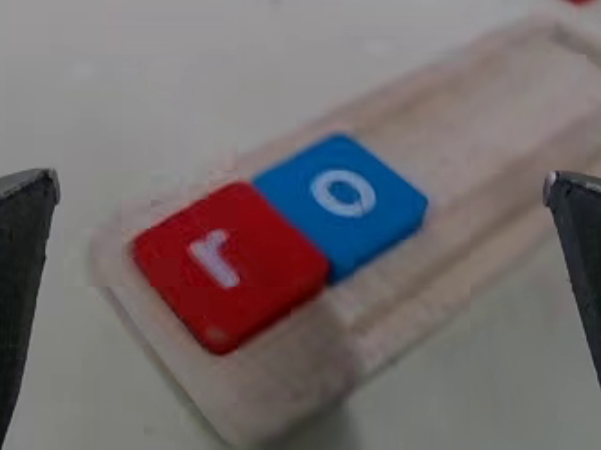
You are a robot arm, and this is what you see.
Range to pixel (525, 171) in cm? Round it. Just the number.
19
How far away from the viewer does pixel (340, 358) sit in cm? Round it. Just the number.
14
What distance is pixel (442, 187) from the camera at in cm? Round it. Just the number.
18
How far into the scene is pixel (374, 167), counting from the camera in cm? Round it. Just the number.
17
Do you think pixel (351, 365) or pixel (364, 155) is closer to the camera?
pixel (351, 365)
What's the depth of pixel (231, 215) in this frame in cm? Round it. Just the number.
15
